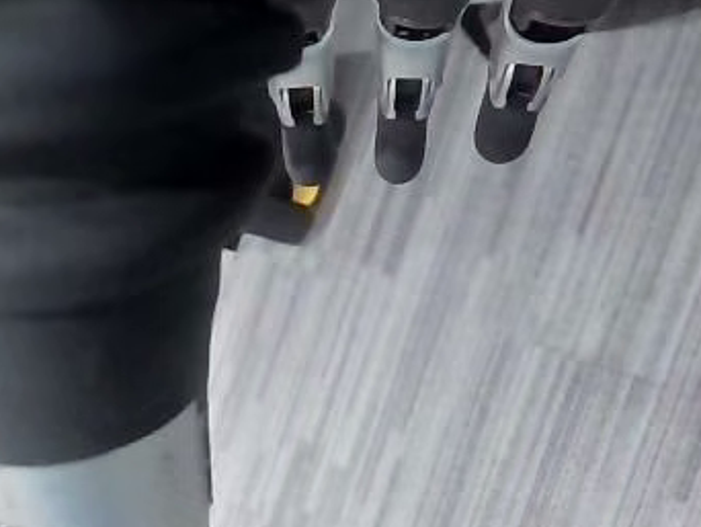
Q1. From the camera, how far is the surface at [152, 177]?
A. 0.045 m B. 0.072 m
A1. A

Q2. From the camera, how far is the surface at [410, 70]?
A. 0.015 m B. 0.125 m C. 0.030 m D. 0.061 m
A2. B

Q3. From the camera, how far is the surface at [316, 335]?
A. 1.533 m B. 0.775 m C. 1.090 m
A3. C

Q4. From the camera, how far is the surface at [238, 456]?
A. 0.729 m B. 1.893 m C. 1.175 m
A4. C

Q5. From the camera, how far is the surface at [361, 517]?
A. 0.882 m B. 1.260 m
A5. A

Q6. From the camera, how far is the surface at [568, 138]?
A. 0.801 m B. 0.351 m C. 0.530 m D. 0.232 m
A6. A

